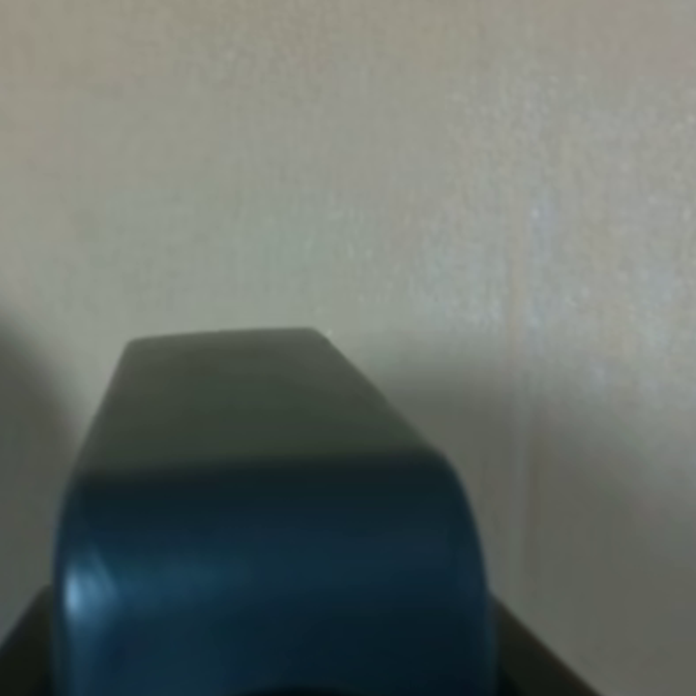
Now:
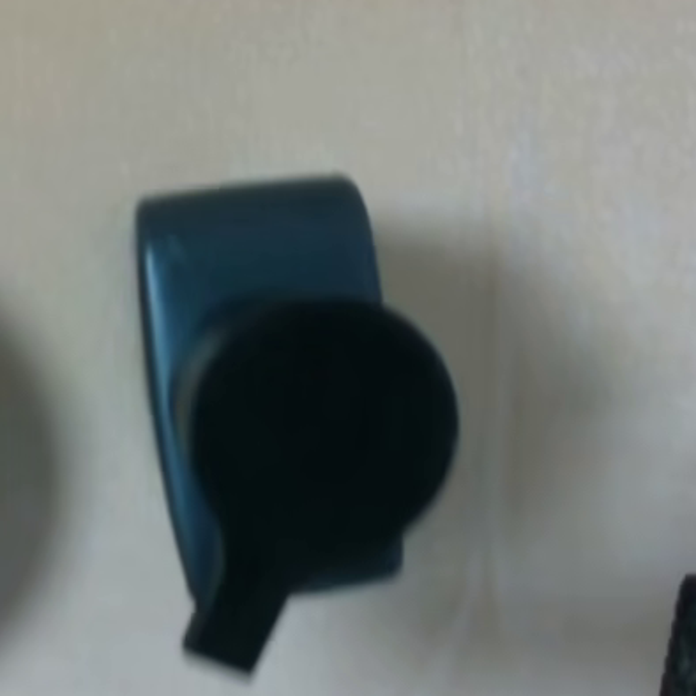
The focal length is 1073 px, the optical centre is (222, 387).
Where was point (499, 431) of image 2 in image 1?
[517, 480]
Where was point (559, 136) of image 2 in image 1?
[578, 199]
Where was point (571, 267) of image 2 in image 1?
[588, 323]
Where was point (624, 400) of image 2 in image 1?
[638, 452]
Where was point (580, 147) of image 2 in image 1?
[598, 209]
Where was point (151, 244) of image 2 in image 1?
moved
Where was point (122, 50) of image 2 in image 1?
[165, 108]
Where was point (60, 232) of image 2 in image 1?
[100, 278]
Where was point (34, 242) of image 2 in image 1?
[75, 288]
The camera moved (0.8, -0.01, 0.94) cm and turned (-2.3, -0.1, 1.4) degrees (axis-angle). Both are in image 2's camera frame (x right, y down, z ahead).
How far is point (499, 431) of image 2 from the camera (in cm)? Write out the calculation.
In image 1: (517, 480)
Lens distortion: small
Corrected for the turn = (517, 480) rotated by (2.3, 0.1, -1.4) degrees = (520, 430)
Parallax in x = 520 - 499 = 21 px
Pixels from centre = 520 - 222 = 298 px
Depth = (focal length * move right - pixels from centre * move ahead) / parallax = (1073 * 0.8 - 298 * 0.94) / 21 = (858.4 - 280.12) / 21 = 578.28 / 21 = 27.5 cm
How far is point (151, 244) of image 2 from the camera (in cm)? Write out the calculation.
In image 1: it moved, so can't triangulate
Depth by eye ~ 15.9 cm
